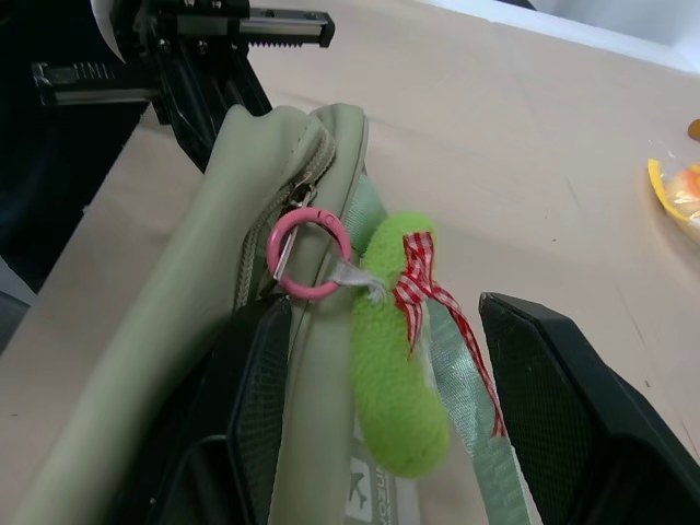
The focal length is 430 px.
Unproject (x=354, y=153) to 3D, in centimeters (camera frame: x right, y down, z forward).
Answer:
(0.3, -3.3, 13.0)

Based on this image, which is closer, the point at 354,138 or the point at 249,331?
the point at 249,331

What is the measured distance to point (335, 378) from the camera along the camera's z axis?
0.102m

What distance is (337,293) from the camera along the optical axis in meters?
0.109

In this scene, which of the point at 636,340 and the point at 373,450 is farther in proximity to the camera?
the point at 636,340

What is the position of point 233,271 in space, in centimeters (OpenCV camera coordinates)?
(-2.3, 0.2, 9.1)

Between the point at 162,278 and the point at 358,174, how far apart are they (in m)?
0.069

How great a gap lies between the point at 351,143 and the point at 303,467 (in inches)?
3.50

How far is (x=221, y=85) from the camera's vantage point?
16.4 centimetres

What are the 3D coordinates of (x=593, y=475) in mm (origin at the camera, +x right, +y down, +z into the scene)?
(35, 30, 60)

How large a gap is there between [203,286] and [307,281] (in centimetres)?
3.1

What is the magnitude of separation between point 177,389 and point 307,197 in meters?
0.060

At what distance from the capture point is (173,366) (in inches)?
2.76

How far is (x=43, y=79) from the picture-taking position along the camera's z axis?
13.5 centimetres

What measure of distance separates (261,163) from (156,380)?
55 mm

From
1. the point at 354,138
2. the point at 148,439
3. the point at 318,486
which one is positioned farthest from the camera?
the point at 354,138

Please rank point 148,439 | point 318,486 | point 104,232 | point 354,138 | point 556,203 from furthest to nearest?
point 556,203
point 104,232
point 354,138
point 318,486
point 148,439

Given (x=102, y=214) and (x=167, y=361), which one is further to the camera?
(x=102, y=214)

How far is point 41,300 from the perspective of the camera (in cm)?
23.4

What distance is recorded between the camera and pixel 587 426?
6.0 cm

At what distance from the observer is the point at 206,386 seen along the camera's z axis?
0.215ft

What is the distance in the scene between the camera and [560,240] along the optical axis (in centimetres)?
35.6
